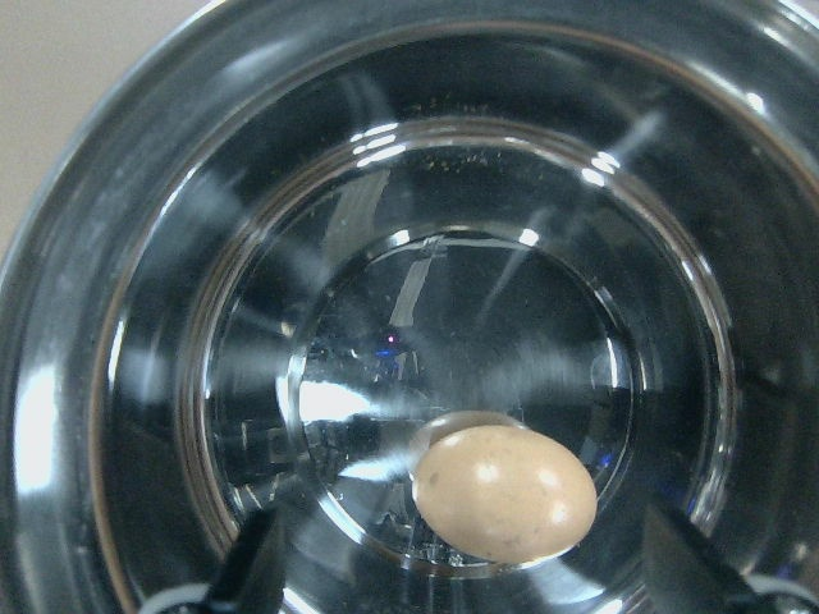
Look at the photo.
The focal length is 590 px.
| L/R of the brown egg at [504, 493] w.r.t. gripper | right |
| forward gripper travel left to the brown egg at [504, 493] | 2 cm |
